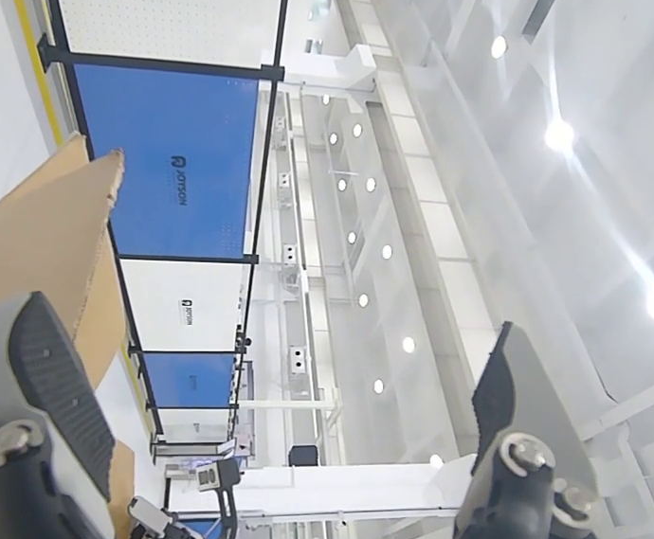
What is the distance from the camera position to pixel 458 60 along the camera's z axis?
26.057ft

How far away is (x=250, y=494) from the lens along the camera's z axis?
20.528ft

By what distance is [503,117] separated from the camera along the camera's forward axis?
7063 millimetres

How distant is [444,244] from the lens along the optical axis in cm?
749.8

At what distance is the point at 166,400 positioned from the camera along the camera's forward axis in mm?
5088

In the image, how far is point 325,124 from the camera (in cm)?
1021.4

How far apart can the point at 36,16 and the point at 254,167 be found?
1.376 meters

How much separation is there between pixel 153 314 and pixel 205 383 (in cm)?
138.1

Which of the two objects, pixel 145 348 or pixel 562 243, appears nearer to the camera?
pixel 145 348

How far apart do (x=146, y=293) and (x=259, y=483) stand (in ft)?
13.312

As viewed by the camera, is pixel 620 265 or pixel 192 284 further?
pixel 620 265

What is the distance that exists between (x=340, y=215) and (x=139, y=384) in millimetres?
5904

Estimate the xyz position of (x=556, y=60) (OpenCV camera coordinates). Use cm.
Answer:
(285.4, -261.3, 604.1)

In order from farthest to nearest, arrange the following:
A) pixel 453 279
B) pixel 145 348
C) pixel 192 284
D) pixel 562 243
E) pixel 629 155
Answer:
pixel 453 279 > pixel 562 243 > pixel 629 155 > pixel 145 348 > pixel 192 284

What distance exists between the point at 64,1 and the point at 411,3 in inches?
335.43

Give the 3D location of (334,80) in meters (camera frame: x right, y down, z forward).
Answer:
(0.119, -3.402, 8.435)

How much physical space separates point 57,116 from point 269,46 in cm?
118.4

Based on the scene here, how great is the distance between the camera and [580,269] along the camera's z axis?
5.725m

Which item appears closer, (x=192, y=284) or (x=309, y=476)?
(x=192, y=284)

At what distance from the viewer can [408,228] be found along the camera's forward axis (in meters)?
8.489

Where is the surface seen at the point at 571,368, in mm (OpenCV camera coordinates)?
(3027, 1231, 5809)

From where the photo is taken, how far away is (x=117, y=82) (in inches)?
91.00

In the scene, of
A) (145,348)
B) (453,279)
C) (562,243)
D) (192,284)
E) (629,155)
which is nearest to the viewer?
(192,284)
